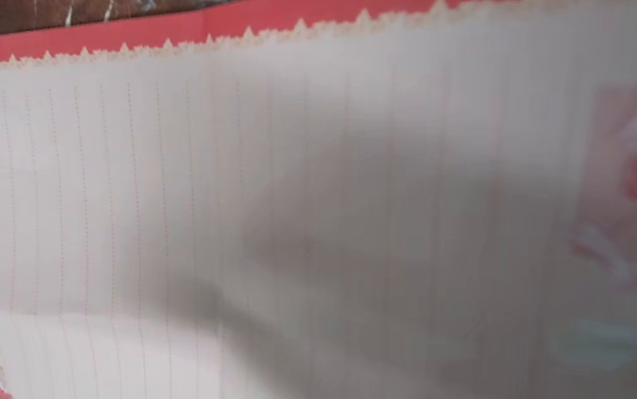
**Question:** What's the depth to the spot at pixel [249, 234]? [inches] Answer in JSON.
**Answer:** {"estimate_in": 4.8}

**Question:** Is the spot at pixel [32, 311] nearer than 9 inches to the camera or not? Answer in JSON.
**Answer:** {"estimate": true}

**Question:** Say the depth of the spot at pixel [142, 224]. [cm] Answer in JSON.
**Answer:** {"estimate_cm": 12.2}

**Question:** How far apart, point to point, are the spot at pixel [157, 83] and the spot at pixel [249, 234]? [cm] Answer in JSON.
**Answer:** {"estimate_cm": 4.8}

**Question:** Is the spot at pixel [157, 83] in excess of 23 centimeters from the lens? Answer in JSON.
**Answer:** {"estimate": false}

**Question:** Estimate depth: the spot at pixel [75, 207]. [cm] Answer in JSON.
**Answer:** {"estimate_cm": 12.1}

